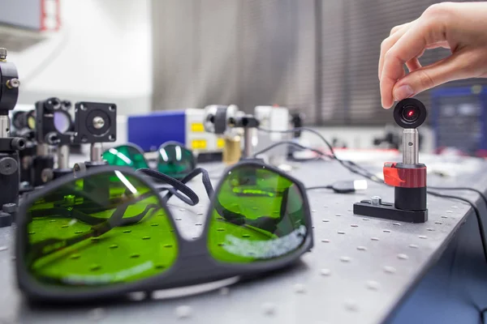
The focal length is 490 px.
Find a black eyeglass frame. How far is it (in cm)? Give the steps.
Position in the image: (183, 263)
Edge pixels: (15, 261), (312, 236)
Span in pixels = sqrt((312 - 15)^2 + (261 - 236)^2) = 298 px
Physical span ≈ 13.0 cm
Depth = focal length * physical span / span in pixels = 490 * 13.0 / 298 = 21.4 cm
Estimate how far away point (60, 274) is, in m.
0.208
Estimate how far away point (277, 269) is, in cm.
23.2
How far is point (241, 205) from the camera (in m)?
0.293
